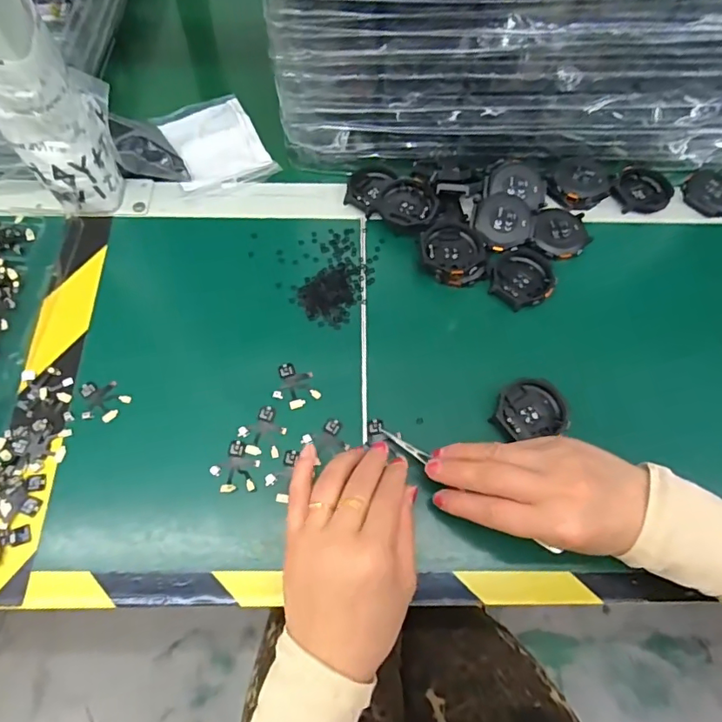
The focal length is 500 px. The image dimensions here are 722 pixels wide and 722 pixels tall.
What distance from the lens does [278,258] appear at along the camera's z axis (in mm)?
420

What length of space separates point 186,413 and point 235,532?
0.302 feet

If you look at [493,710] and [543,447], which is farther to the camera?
[493,710]

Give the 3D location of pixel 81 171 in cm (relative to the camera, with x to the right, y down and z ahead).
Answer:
(-21.5, -14.6, 38.7)

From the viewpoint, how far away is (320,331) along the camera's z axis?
1.280ft

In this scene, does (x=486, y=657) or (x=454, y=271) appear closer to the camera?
(x=454, y=271)

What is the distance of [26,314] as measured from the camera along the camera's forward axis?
38.7cm

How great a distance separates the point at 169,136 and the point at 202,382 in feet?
0.860

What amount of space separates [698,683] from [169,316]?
3.934 feet

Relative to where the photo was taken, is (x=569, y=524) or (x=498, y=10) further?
(x=498, y=10)

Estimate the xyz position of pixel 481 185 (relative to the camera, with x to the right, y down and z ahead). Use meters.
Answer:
(0.104, -0.151, 0.433)

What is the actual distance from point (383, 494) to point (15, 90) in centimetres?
34.7

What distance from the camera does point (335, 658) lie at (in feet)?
0.869

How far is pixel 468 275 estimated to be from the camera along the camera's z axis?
1.314ft

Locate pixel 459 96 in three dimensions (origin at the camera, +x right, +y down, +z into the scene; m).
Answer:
(0.082, -0.220, 0.417)

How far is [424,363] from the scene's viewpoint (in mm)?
384

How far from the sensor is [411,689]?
467mm

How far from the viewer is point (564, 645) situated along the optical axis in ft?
3.248

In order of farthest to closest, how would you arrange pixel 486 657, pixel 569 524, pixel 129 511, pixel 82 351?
pixel 486 657
pixel 82 351
pixel 129 511
pixel 569 524

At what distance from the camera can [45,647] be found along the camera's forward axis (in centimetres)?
93.8

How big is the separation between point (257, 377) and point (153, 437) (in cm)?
8.3

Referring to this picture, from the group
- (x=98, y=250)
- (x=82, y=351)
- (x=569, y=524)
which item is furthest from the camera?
(x=98, y=250)

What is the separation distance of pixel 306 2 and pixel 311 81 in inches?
2.19
